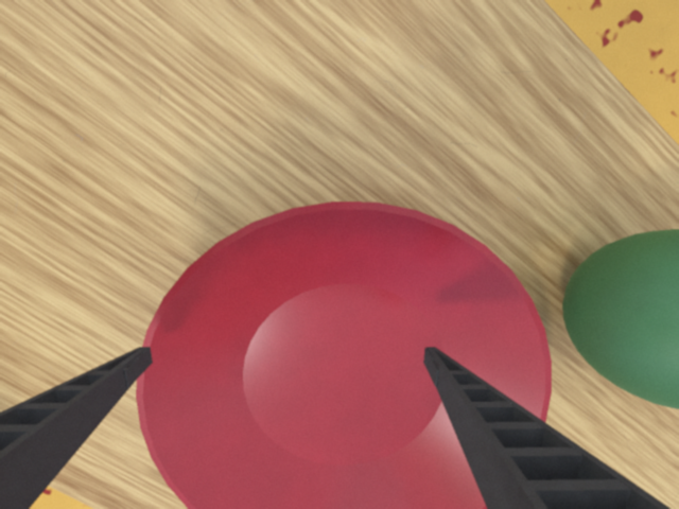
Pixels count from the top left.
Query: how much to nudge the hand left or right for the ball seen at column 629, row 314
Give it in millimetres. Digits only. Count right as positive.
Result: 121
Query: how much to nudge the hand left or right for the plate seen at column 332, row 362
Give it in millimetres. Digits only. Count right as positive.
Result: 17
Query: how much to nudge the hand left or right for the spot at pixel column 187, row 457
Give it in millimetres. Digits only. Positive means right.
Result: -53
